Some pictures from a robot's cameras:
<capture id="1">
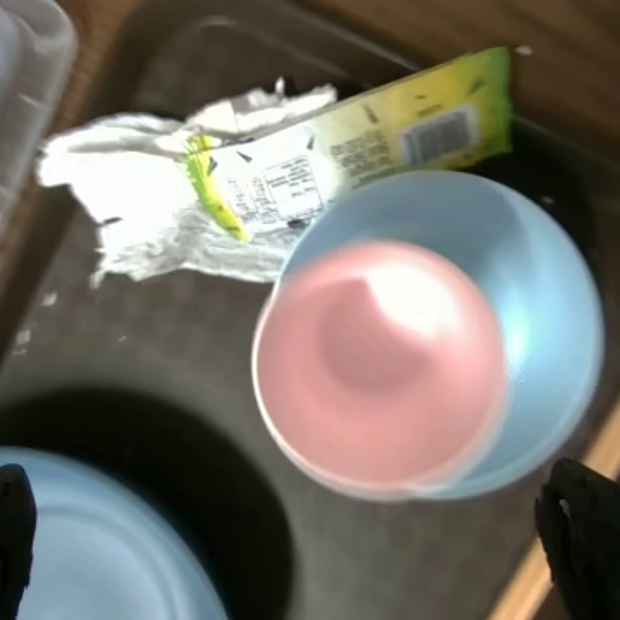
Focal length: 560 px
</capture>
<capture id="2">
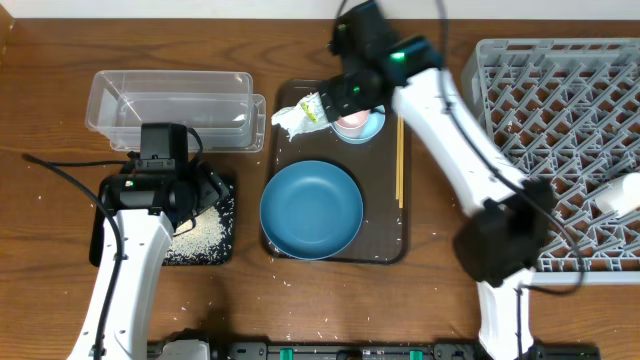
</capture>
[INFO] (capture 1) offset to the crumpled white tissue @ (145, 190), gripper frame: 5.9 centimetres left; 1.6 centimetres up; 17.1 centimetres forward
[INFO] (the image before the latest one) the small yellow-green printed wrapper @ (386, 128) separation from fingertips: 16.9 centimetres
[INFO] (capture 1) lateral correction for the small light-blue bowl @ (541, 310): right
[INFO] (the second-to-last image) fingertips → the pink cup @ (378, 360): 9.2 centimetres
